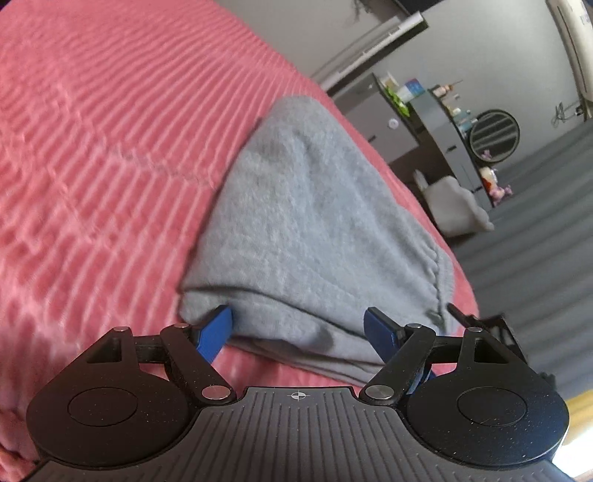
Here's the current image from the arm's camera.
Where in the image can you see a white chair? column 456, row 207
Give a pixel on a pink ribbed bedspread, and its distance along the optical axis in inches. column 92, row 147, 5.4in
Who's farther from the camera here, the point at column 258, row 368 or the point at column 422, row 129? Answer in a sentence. The point at column 422, row 129, it's more distant.
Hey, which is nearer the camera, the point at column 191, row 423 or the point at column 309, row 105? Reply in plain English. The point at column 191, row 423, by the look of it.
